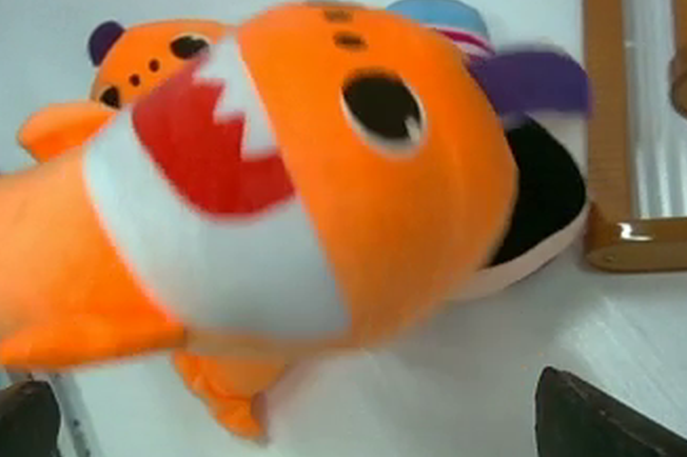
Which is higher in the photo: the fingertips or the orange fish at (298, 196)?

the orange fish at (298, 196)

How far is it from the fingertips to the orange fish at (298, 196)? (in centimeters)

6.3

